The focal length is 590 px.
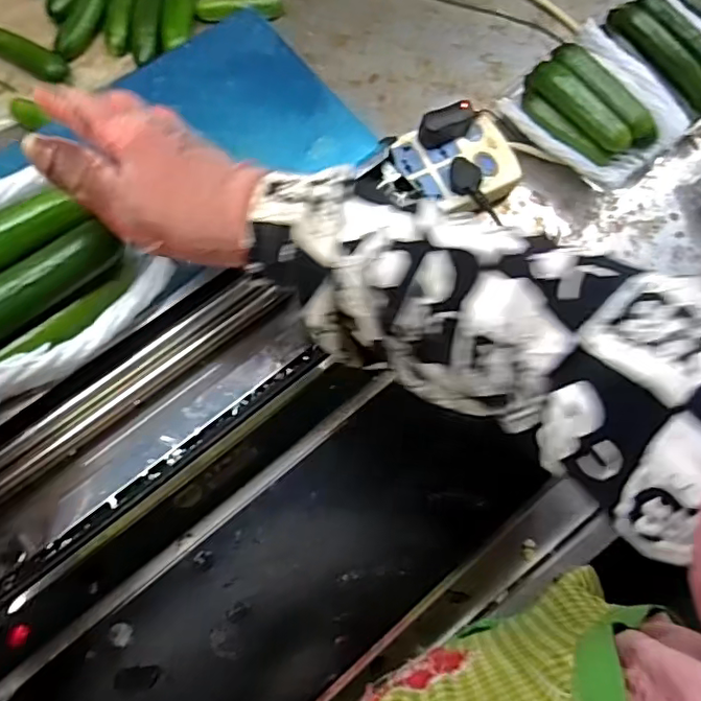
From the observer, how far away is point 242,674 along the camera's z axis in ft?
1.26

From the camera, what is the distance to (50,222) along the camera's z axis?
338mm

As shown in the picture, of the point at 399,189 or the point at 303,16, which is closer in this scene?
the point at 399,189

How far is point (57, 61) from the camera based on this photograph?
2.065ft

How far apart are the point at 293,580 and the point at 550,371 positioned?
0.23 meters

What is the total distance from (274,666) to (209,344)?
213 mm

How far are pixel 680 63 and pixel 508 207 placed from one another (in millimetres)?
243

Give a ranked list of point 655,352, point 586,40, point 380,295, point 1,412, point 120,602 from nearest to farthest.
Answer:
point 655,352 → point 380,295 → point 1,412 → point 120,602 → point 586,40

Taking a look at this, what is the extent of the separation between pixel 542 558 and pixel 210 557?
0.30m

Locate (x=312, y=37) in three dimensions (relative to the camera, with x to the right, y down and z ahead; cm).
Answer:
(-4.5, -37.1, 68.8)

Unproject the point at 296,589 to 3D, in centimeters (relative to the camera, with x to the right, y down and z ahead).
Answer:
(-3.7, 15.7, 39.7)

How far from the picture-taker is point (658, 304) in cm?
24.4

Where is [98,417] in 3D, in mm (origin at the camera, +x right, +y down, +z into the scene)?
(-165, 43, 387)

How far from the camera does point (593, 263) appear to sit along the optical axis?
0.26 metres

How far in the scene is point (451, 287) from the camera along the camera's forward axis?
0.877 ft

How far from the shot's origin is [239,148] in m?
0.43

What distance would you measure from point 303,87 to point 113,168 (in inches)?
8.34

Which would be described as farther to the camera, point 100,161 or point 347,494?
point 347,494

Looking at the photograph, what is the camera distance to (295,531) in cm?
40.5

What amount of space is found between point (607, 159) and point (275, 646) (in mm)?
554

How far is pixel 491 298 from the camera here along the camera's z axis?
25.8 centimetres

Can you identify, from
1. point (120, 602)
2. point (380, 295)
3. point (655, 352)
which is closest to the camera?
point (655, 352)
